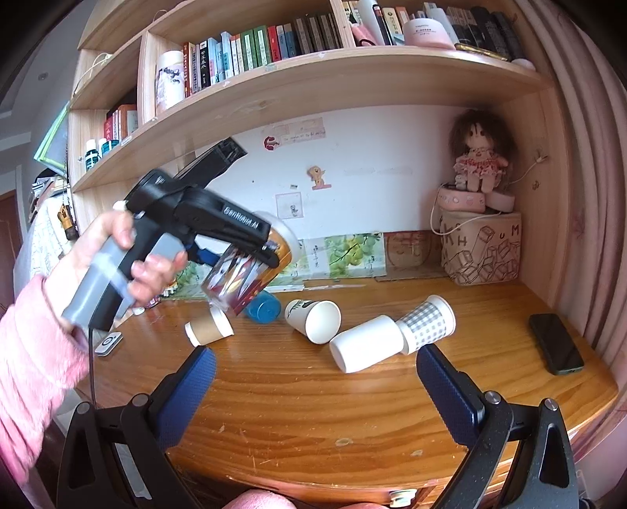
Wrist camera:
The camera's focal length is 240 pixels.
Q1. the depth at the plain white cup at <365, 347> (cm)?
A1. ~30.6 centimetres

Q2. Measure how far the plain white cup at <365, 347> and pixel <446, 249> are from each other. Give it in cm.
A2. ~36.5 centimetres

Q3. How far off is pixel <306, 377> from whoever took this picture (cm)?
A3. ~32.8 centimetres

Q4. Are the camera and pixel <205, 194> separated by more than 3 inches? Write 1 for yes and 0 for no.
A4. 1

